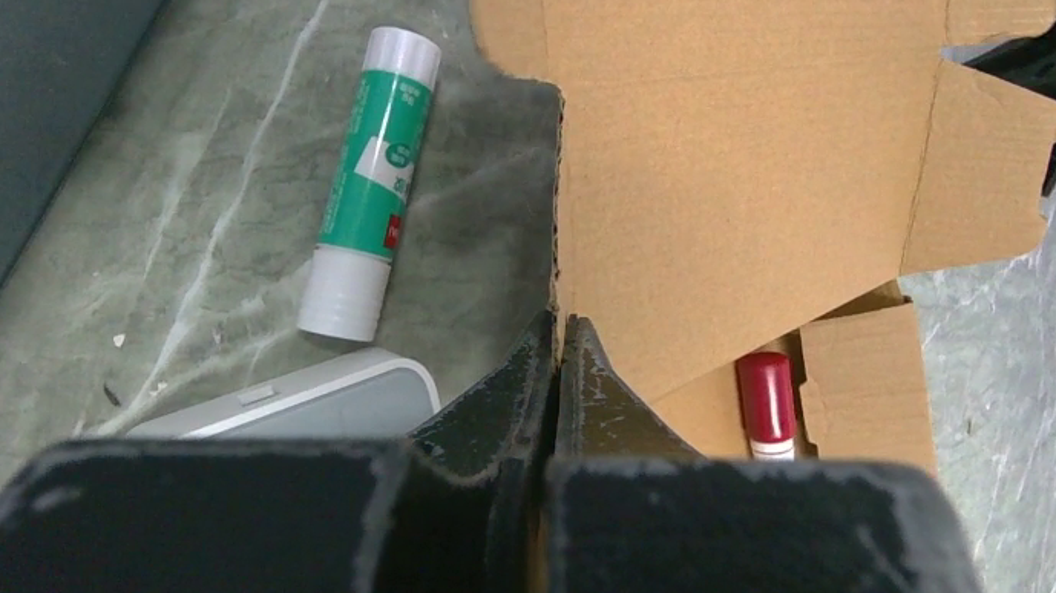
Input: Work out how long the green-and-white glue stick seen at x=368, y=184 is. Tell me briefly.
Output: Around 8.2 centimeters, longest side.
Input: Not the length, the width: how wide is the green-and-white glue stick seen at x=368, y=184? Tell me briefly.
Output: I'd say 1.9 centimeters.
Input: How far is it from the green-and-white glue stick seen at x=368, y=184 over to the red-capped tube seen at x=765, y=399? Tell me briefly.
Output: ~18.3 centimeters
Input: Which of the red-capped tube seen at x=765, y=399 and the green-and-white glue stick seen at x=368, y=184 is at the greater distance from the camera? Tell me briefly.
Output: It would be the red-capped tube.
